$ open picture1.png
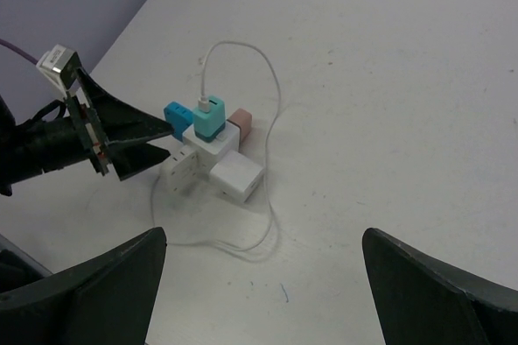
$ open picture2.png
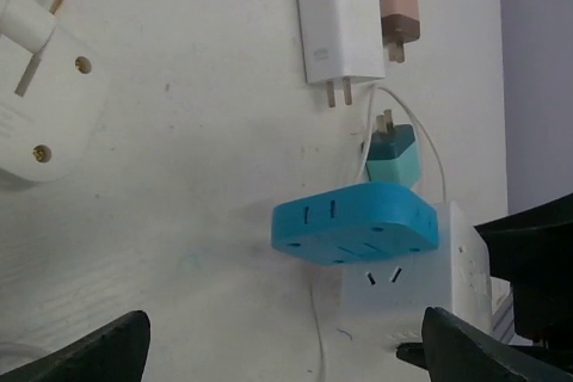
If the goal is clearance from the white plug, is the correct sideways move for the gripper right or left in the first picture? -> Right.
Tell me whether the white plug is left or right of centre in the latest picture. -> Right.
